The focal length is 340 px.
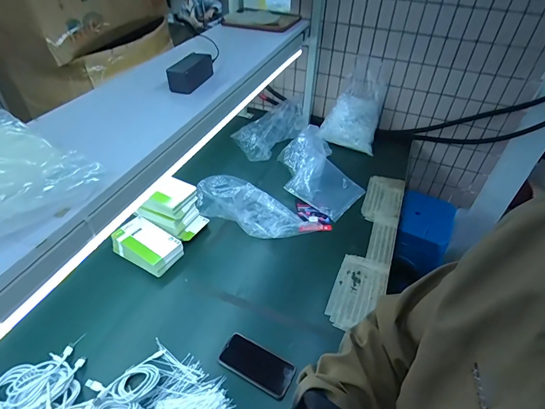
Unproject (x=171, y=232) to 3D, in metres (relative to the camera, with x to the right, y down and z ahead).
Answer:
(-0.288, 0.080, 0.955)

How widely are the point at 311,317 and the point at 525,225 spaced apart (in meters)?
0.63

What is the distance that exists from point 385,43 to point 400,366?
1129mm

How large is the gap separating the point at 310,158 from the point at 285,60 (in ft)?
1.25

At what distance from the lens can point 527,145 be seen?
1134 mm

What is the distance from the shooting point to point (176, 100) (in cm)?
91.8

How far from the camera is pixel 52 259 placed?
0.47 m

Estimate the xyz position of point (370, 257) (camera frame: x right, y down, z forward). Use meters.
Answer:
(0.277, 0.149, 0.950)

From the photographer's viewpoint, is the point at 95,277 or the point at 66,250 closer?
the point at 66,250

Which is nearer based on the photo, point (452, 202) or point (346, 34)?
point (346, 34)

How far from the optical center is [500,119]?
3.590 ft

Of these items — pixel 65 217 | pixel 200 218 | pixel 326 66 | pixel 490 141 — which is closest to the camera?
pixel 65 217

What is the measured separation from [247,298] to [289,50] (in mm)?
867

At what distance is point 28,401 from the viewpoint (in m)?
0.64

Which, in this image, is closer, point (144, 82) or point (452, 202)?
point (144, 82)

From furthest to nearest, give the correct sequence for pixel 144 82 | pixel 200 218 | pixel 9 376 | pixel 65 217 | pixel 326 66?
pixel 326 66 → pixel 200 218 → pixel 144 82 → pixel 9 376 → pixel 65 217

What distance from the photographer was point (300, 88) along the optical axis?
1.45 meters

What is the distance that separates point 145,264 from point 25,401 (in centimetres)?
36.1

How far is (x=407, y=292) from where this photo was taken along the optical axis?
0.40 m

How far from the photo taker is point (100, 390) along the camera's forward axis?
0.67 metres

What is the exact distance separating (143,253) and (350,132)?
858mm

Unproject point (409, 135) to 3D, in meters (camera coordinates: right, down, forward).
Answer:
(0.537, -0.269, 1.313)

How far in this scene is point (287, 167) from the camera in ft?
3.96
